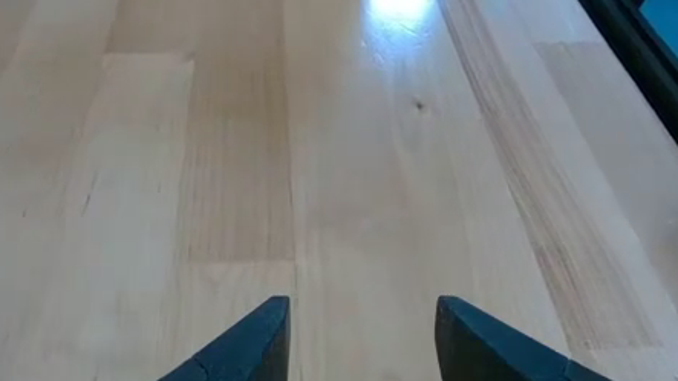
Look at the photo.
Query: I'd like the distance from the camera to the spot at x=524, y=86.
Result: around 274 millimetres
Query: How distant is the spot at x=420, y=58 from the spot at x=51, y=319?
Result: around 220 millimetres
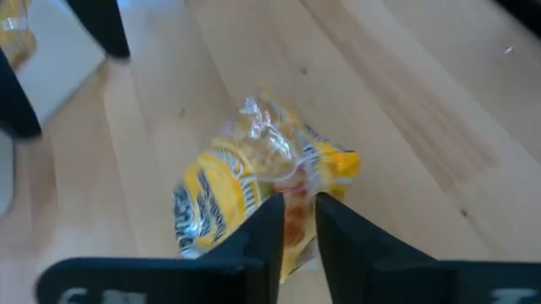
Query: I'd like the distance from the camera to the spot at x=151, y=92.
Result: around 289 millimetres
Query: How distant is the spot at x=455, y=84 from the spot at x=408, y=236?
Result: around 103 millimetres
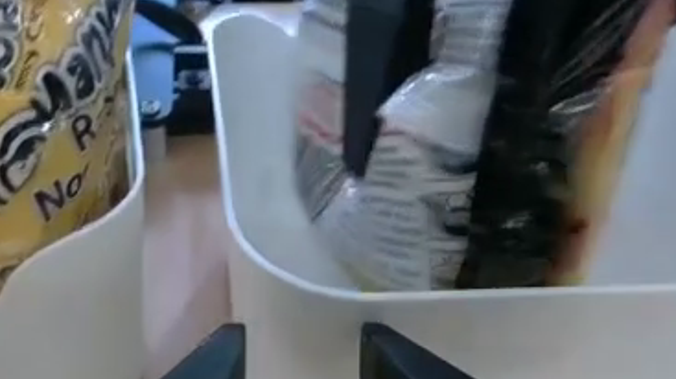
Query: I'd like the distance from the camera to the spot at x=385, y=361.
Result: around 90 millimetres
Query: How distant is the spot at x=385, y=361 from the spot at x=104, y=289?
Result: around 86 millimetres
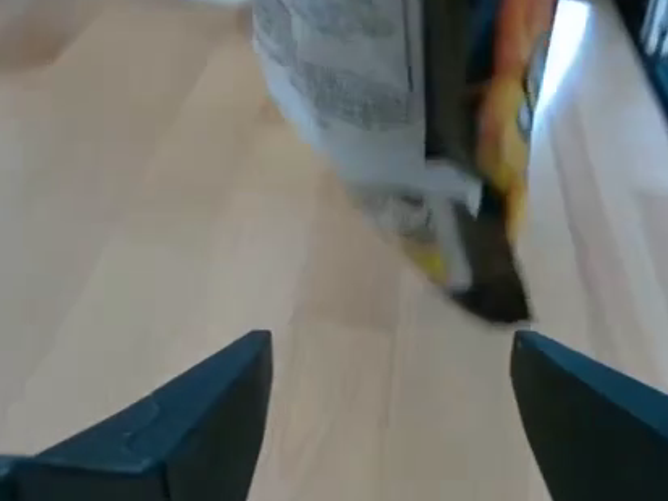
Query: I'd like the distance from the camera to the spot at x=59, y=55.
Result: around 347 millimetres
Query: How distant is the spot at x=59, y=55 from the spot at x=122, y=446?
Result: around 361 millimetres
